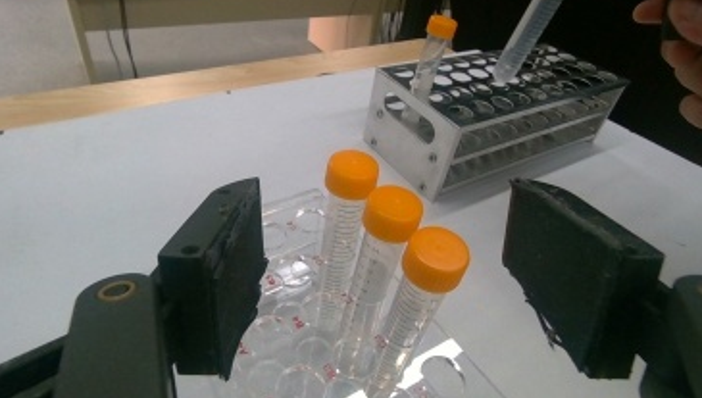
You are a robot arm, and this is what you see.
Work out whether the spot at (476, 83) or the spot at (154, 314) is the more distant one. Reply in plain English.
The farther one is the spot at (476, 83).
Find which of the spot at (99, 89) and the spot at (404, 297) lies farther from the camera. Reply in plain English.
It would be the spot at (99, 89).
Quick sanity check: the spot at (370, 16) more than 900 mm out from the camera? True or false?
True
